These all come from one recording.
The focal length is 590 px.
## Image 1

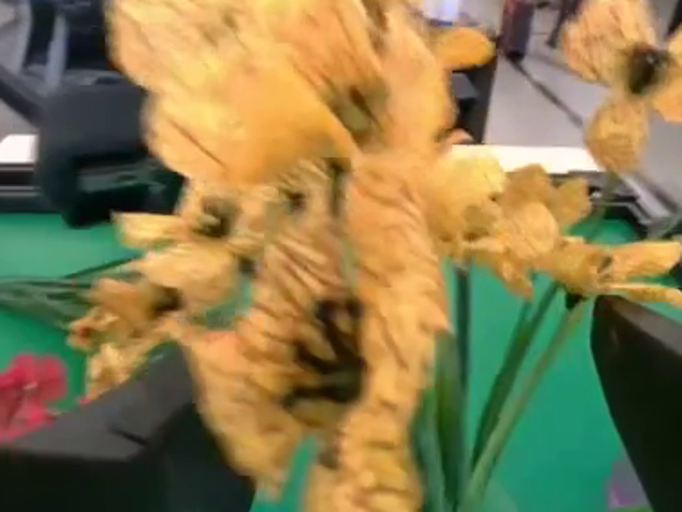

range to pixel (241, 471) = 82 mm
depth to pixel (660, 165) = 2714 mm
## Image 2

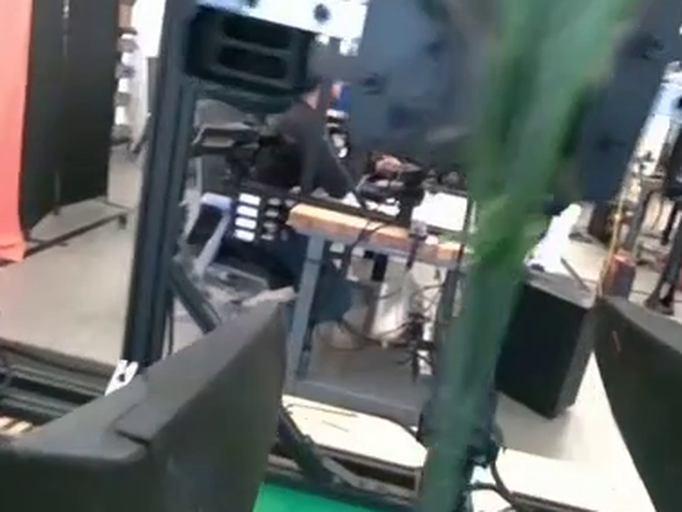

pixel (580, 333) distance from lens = 2453 mm
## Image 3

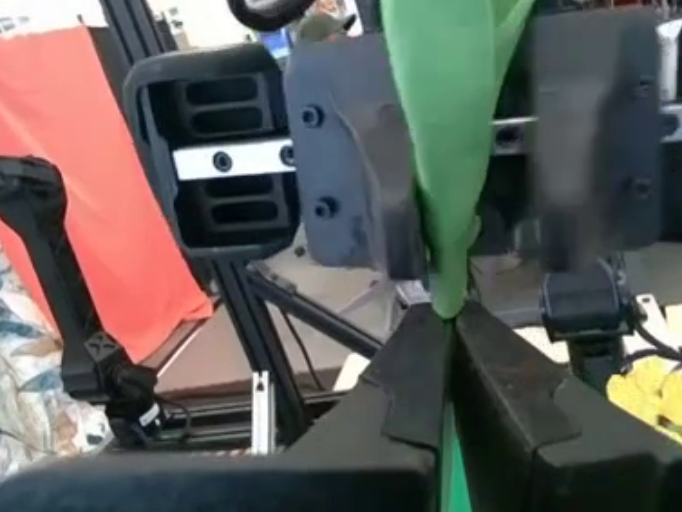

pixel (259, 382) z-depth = 686 mm
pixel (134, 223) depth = 3157 mm
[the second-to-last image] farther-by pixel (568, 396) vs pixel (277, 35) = 2512 mm
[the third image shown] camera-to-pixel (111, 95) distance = 3116 mm
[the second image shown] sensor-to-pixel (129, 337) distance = 645 mm
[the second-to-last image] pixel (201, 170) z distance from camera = 2140 mm
